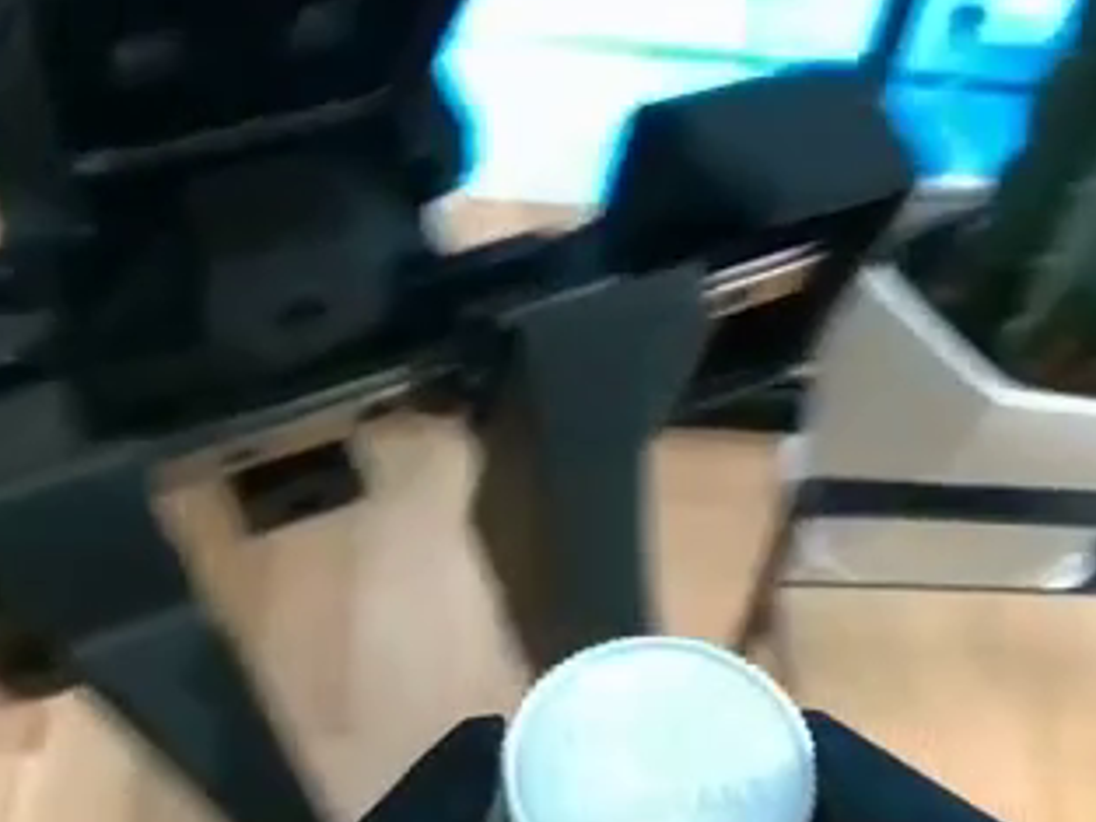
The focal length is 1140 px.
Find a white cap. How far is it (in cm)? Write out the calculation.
Pixel: (656, 764)
Endpoints: (505, 790), (814, 790)
Span in pixels = 814 - 505 = 309 px
Actual span ≈ 2.4 cm
Depth = focal length × actual span / span in pixels = 1140 × 2.4 / 309 = 8.9 cm
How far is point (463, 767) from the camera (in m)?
0.092
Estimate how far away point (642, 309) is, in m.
0.162
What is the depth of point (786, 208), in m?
0.161
